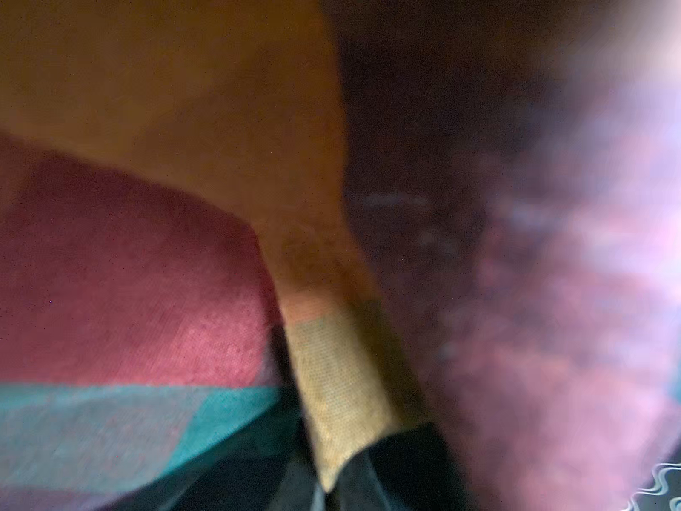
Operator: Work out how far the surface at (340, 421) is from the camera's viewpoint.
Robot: 7.2 cm
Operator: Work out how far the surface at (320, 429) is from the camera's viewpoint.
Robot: 7.1 cm
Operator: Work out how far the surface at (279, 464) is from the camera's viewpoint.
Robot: 7.6 cm
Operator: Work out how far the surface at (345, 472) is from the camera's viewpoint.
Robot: 6.4 cm
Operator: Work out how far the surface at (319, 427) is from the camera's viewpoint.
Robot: 7.1 cm
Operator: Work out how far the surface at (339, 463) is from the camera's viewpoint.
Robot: 6.7 cm
